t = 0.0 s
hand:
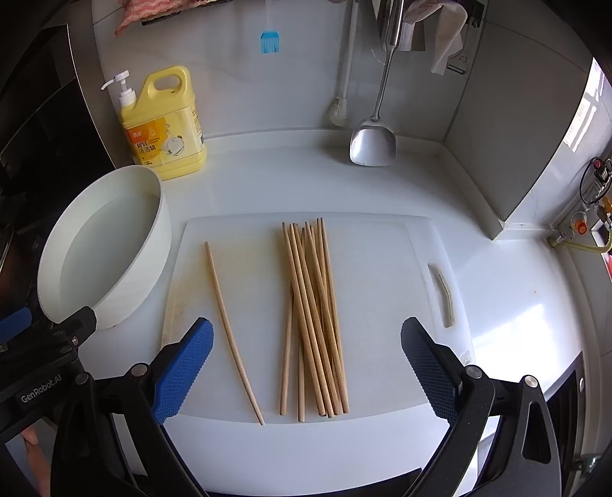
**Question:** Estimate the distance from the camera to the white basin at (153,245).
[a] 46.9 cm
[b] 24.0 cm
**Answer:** b

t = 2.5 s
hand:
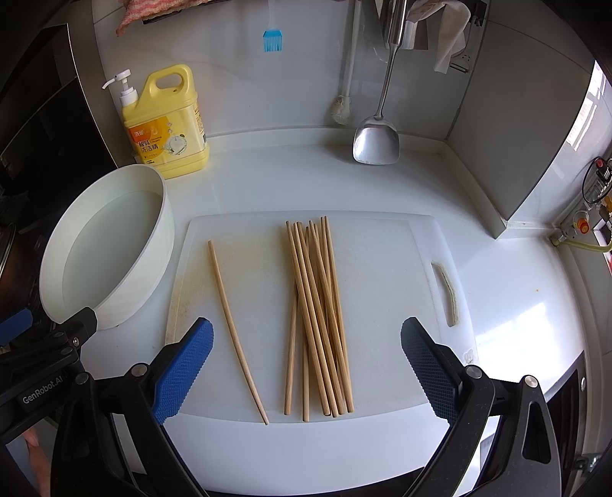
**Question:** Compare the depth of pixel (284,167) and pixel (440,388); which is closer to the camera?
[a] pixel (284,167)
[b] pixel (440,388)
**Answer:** b

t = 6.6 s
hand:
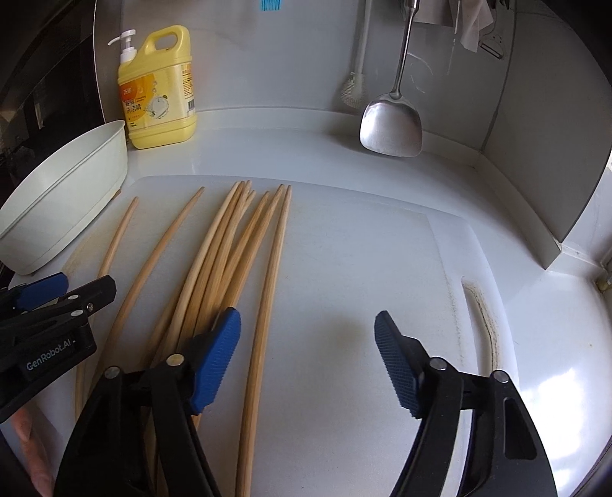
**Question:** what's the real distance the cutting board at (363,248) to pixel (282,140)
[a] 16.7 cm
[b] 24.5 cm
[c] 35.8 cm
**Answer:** b

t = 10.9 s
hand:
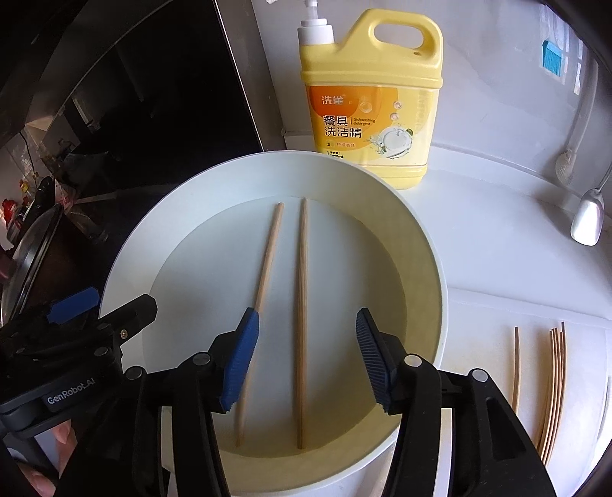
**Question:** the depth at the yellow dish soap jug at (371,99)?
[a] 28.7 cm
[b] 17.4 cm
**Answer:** b

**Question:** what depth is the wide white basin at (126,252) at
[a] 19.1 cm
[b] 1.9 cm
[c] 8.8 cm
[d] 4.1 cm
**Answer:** a

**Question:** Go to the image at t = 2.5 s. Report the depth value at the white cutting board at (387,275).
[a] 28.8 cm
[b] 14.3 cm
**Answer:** a

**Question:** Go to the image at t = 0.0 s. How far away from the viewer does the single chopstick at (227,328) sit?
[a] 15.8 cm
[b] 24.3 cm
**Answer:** b

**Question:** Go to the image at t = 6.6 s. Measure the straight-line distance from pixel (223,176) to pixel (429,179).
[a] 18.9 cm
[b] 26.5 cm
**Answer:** b

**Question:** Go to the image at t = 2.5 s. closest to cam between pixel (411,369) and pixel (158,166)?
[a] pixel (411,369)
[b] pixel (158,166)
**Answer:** a

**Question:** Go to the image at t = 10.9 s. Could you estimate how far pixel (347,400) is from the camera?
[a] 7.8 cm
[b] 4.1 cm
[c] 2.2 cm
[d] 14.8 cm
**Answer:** d

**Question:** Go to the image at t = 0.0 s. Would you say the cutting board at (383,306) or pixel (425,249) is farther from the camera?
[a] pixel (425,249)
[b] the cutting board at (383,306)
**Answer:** a

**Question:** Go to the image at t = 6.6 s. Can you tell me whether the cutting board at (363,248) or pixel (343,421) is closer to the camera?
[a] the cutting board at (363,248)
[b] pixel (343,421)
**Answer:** b

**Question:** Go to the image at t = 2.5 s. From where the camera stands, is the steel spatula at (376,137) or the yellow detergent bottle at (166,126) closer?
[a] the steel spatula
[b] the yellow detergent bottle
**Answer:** b

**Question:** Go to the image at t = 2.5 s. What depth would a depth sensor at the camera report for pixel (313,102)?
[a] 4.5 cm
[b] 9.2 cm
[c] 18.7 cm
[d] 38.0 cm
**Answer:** d

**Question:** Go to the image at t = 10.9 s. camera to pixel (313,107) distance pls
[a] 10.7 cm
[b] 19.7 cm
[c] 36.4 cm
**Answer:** b

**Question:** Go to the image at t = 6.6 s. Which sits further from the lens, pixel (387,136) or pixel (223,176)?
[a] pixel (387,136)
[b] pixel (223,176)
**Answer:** a

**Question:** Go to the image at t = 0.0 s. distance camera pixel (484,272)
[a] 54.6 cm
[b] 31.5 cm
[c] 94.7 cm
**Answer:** b

